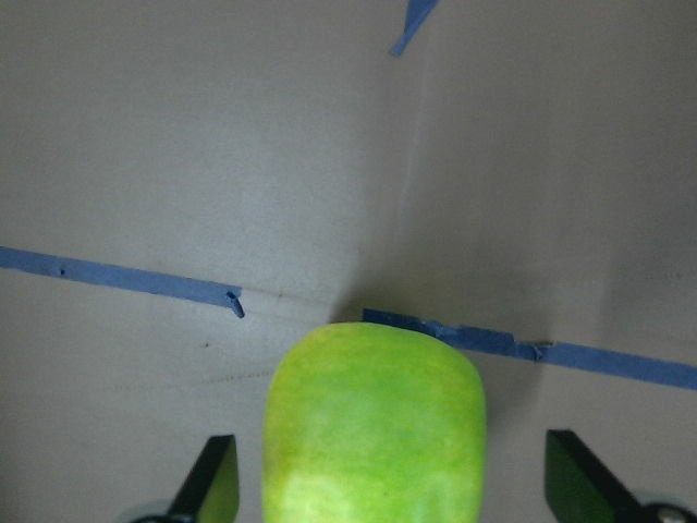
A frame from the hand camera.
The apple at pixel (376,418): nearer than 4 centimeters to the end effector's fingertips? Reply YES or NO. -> YES
